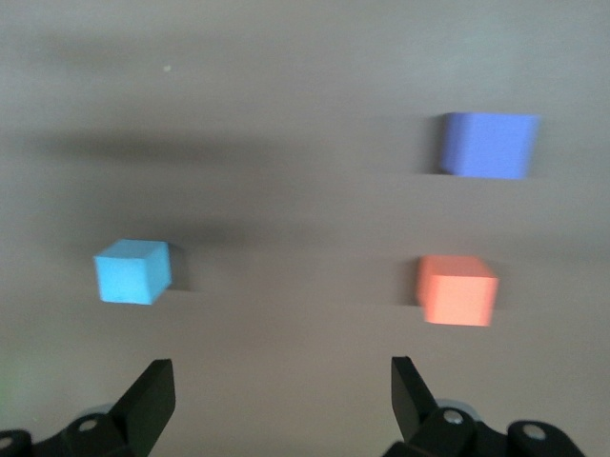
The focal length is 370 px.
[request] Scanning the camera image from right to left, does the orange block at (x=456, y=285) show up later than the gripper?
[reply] No.
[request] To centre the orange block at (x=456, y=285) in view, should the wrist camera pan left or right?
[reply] Right.
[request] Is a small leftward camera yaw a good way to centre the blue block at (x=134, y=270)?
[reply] Yes.
